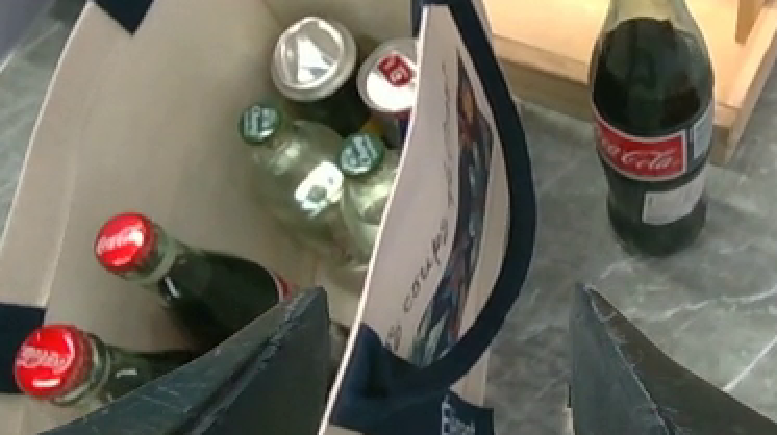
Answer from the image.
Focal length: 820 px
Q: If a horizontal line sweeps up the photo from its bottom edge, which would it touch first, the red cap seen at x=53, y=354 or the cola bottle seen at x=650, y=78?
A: the red cap
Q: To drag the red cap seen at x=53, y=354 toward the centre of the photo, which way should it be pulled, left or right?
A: right
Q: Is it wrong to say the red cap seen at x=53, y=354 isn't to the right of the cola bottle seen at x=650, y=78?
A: no
